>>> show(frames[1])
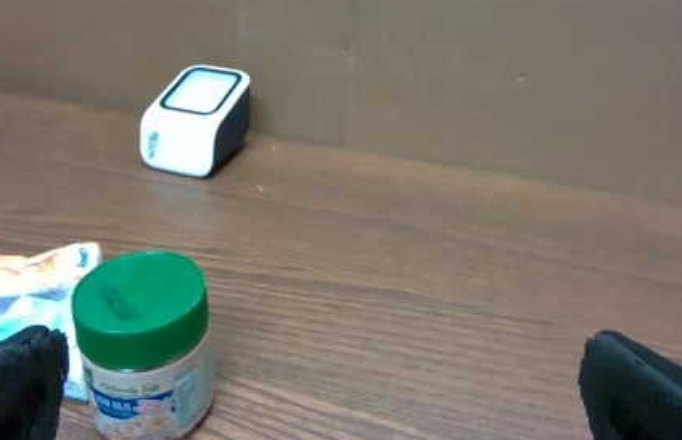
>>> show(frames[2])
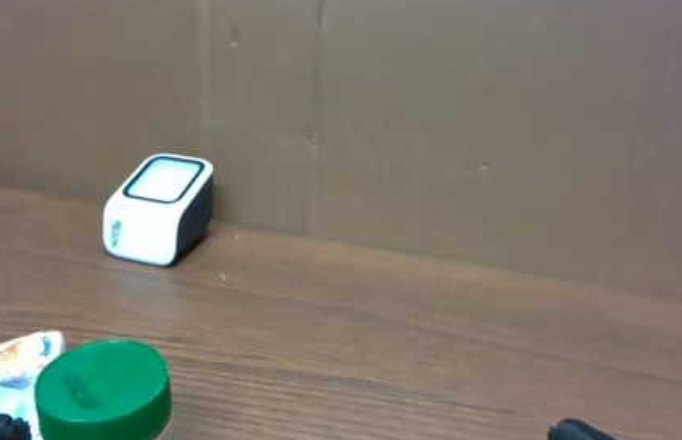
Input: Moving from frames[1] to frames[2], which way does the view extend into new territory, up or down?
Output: up
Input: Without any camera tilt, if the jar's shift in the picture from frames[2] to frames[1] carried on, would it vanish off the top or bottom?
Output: top
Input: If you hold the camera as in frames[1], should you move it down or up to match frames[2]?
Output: up
